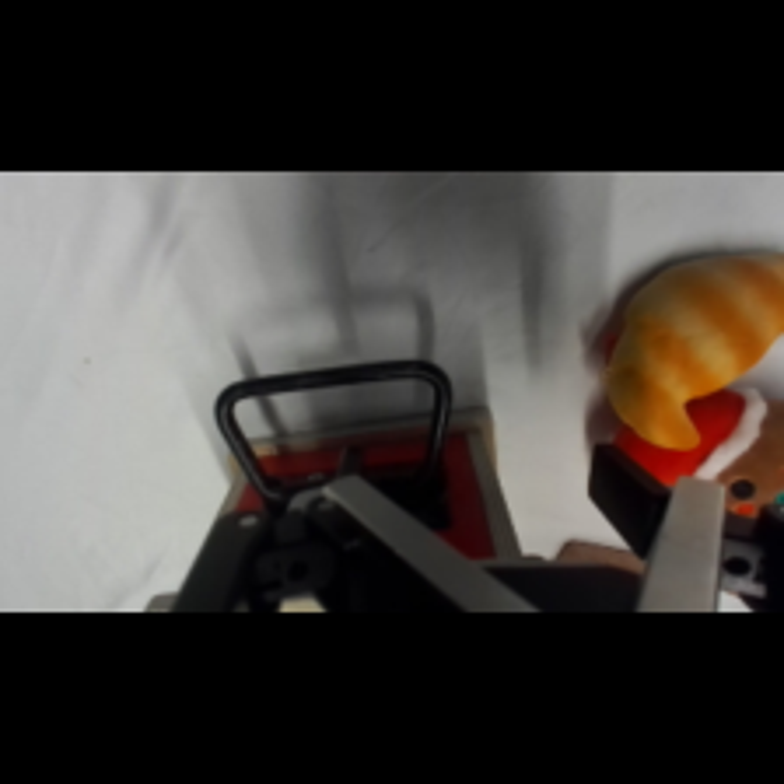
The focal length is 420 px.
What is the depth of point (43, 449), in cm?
24.9
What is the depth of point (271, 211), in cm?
19.1
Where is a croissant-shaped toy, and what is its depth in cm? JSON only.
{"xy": [698, 327], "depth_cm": 18.1}
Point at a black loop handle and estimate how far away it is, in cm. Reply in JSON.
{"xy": [439, 383], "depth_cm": 17.6}
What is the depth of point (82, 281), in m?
0.204
